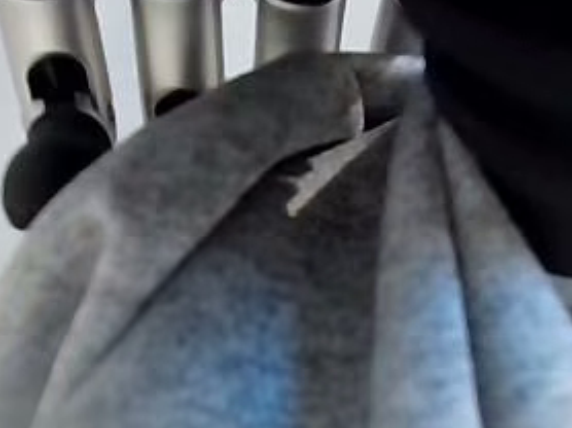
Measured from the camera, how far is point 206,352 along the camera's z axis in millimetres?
70

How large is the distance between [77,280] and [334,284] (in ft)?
0.104

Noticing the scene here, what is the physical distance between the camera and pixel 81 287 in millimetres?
77

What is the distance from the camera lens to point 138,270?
76 millimetres

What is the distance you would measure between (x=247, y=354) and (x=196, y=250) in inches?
0.63

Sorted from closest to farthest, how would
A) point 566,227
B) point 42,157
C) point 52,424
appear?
1. point 52,424
2. point 566,227
3. point 42,157

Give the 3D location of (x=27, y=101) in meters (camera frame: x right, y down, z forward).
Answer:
(-0.053, -0.023, 0.129)

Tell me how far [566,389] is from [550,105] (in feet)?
0.101

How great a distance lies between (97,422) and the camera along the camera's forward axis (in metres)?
0.063

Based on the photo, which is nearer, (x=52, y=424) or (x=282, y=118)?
(x=52, y=424)

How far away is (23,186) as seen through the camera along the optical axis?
111mm

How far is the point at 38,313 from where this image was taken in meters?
0.075

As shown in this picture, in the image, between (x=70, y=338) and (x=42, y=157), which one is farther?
(x=42, y=157)

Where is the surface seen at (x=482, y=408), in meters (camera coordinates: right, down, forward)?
(0.021, 0.021, 0.071)

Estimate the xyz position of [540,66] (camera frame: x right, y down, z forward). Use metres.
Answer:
(0.026, -0.015, 0.070)

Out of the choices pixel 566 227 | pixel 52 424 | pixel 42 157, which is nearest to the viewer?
pixel 52 424

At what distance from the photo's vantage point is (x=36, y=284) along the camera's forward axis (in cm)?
7.7

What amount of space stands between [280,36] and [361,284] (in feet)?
0.237

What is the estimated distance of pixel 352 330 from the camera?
3.02 inches

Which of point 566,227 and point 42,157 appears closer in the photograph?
point 566,227

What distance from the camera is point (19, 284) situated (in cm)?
7.7
